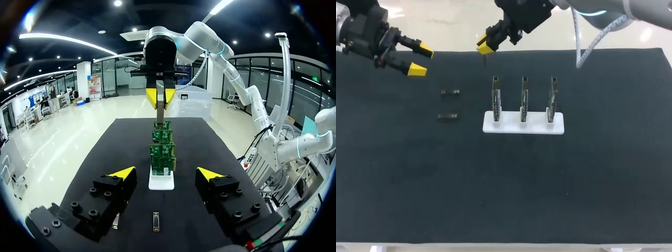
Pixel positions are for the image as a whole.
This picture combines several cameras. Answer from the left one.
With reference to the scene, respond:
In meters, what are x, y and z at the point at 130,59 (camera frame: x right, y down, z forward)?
(-1.984, -3.425, 4.581)

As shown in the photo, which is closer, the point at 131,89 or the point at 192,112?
the point at 192,112

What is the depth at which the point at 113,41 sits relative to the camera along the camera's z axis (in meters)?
2.817

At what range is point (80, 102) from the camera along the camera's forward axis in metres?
4.236

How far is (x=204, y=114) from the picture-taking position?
8.784 feet

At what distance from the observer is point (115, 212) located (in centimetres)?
4.9

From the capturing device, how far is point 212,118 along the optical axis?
3161mm

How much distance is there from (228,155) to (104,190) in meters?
0.517

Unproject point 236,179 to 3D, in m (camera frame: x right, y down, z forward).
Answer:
(0.253, 0.192, 0.323)

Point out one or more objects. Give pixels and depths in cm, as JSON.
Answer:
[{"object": "optical module", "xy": [159, 113], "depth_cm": 21.5}]

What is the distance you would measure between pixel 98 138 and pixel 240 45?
523.4cm

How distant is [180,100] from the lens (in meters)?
2.462

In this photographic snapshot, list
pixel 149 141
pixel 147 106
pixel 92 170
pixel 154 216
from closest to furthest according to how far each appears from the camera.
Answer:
pixel 154 216 < pixel 92 170 < pixel 149 141 < pixel 147 106

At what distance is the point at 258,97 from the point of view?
59.5 centimetres

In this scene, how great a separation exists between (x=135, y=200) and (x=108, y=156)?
0.251 metres

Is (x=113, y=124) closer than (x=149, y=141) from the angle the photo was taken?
No

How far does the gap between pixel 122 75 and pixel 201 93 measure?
14.830 feet

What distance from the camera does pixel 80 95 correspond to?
4420 millimetres
